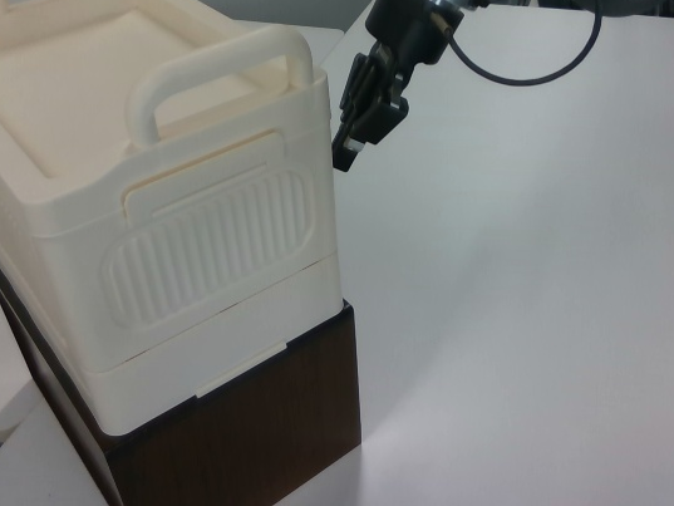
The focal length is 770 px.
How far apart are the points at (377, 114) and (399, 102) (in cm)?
2.2
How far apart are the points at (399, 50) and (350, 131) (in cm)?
9.0
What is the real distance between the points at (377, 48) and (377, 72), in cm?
4.3
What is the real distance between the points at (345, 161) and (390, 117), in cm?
7.9
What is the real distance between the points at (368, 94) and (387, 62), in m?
0.034
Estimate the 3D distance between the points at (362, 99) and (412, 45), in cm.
6.9
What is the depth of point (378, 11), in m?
0.662
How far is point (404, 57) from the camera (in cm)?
65.6
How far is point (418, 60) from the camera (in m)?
0.660
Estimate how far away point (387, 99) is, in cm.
64.6
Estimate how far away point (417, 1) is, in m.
0.638
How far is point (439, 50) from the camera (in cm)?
66.7
